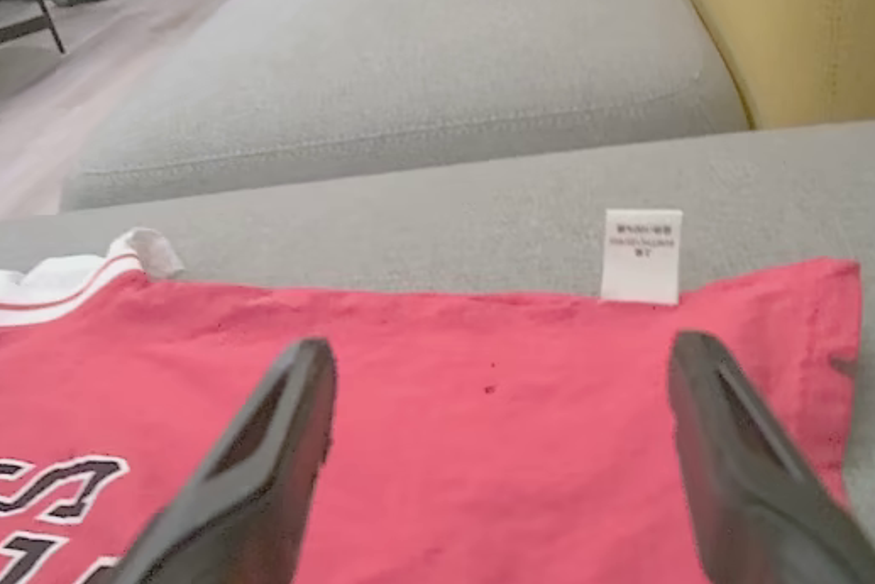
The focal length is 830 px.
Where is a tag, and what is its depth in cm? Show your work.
Pixel: (643, 234)
Opposite edges: (640, 301), (642, 210)
Apparent size = √((642 − 640)² + (301 − 210)²) = 91 px
Actual size ≈ 3.1 cm
Depth = focal length × actual size ÷ apparent size = 830 × 3.1 ÷ 91 = 28.3 cm
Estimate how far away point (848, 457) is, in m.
0.23
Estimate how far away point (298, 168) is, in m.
0.64
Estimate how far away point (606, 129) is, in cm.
60.8
